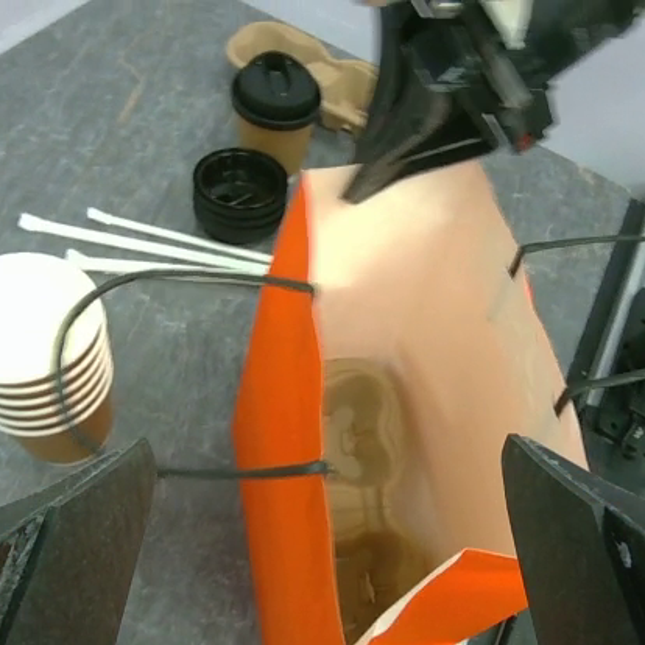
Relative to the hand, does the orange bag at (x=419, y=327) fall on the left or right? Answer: right
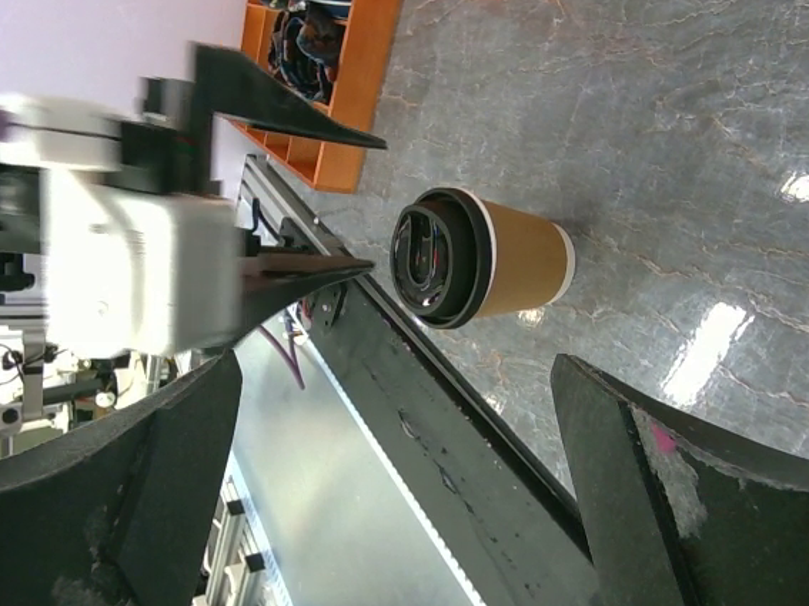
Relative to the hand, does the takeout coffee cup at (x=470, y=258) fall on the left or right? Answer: right
